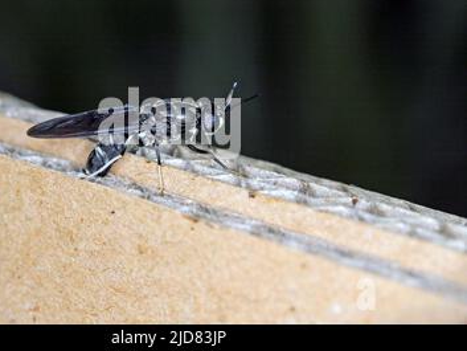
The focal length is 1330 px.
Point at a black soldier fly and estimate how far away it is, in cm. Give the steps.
Pixel: (143, 130)
Endpoints: (29, 135), (254, 96)
Size in the image = sqrt((254 - 29)**2 + (135 - 96)**2) = 228 px
Real size ~ 2.2 cm
Depth = focal length * real size / size in the image = 1330 * 2.2 / 228 = 12.8 cm
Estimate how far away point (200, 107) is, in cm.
13.0
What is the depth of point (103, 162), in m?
0.118
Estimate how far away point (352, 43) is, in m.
0.166
